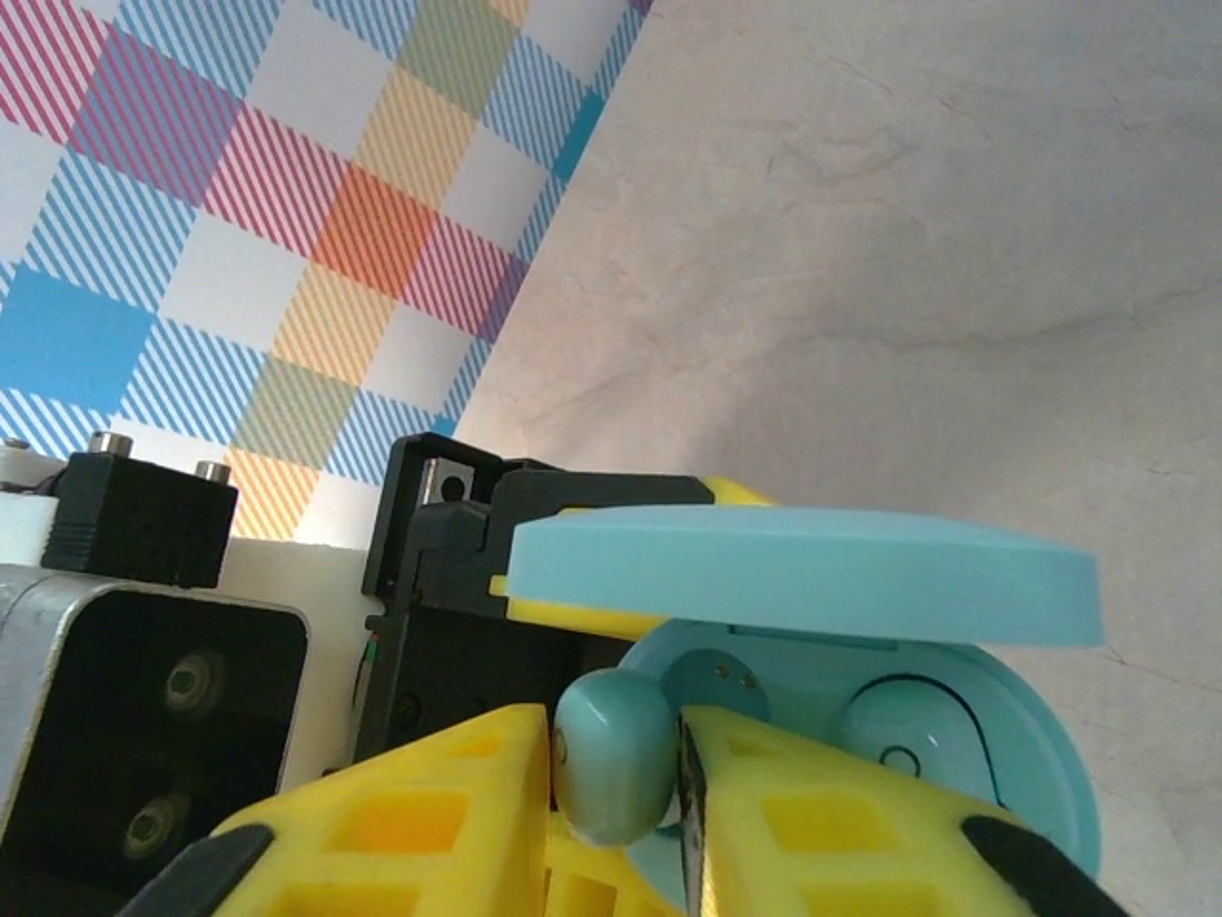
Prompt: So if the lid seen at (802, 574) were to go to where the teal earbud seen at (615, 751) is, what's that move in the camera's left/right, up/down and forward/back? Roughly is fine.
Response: left: 1cm, down: 2cm, forward: 2cm

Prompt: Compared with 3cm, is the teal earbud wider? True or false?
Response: false

